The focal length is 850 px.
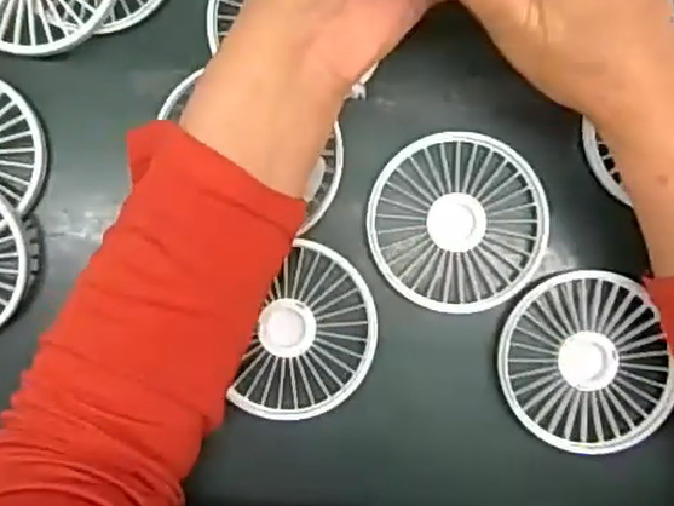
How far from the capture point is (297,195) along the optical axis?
1.214 feet

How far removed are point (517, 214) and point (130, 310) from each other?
0.674ft

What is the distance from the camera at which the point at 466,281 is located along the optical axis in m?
0.44

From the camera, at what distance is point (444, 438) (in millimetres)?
465

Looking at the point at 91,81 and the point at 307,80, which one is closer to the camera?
the point at 307,80

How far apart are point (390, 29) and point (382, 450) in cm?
23.0

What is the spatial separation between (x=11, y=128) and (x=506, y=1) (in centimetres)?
25.5

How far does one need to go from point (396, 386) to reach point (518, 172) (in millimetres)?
133

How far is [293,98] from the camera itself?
34.2 cm

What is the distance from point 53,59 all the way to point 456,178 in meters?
0.21

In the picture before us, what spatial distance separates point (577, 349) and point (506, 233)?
0.223 feet

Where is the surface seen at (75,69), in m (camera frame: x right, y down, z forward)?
(-0.136, -0.095, 0.430)

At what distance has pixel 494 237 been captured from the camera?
443mm

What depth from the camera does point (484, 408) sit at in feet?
1.52

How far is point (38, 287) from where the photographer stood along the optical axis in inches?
17.29

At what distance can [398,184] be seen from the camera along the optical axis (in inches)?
17.05

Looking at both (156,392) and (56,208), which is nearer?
(156,392)

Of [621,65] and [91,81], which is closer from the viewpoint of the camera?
[621,65]

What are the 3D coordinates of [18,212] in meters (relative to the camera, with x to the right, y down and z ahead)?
(-0.162, -0.021, 0.421)

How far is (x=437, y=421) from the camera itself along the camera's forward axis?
0.47 meters

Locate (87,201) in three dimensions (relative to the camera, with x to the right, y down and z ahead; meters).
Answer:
(-0.133, -0.028, 0.446)
